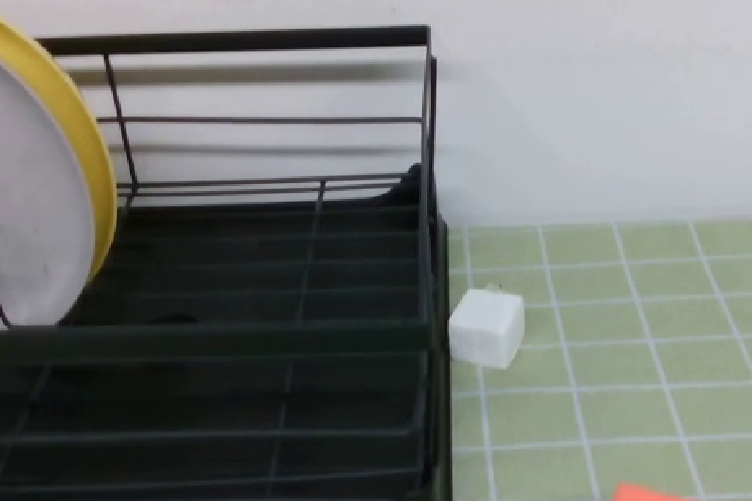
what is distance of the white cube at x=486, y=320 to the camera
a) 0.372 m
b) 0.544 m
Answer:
b
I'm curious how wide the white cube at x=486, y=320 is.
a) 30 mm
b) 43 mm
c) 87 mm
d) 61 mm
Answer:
b
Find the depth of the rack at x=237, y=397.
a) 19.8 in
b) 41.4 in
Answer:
a
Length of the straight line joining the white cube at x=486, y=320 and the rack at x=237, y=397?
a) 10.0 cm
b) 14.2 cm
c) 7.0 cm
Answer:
b
